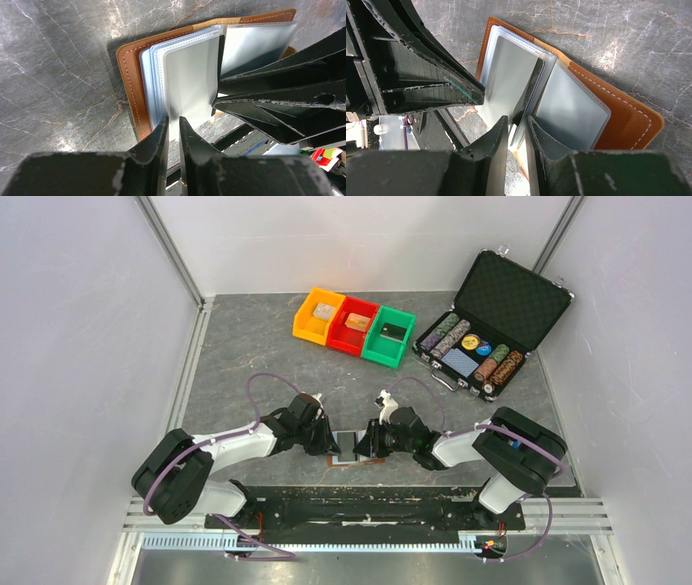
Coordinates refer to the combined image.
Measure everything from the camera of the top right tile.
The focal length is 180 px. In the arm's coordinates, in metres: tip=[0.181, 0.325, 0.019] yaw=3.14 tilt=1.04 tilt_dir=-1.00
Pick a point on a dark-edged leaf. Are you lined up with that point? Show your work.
Dark-edged leaf: at (534, 83)
Where the gripper would land if lowered straight down: (516, 118)
Gap right in the picture: about 0.021 m
Gap up in the picture: about 0.029 m
Picture right, in the arm's axes = (cos(yaw), sin(yaw)) = (cos(3.14), sin(3.14)) = (-1.000, 0.002)
Picture up, in the arm's axes = (-sin(yaw), cos(yaw)) = (-0.002, -1.000)
Move = gap right * picture right + gap up * picture up = 0.021 * (-1.000, 0.002) + 0.029 * (-0.002, -1.000) = (-0.021, -0.029) m
Target = tip + move = (0.181, 0.325) + (-0.021, -0.029) = (0.160, 0.296) m
Length of the move = sqrt((-0.021)^2 + (-0.029)^2) = 0.036 m
Lined up (within 0.02 m)? 0.036 >= 0.02, so no
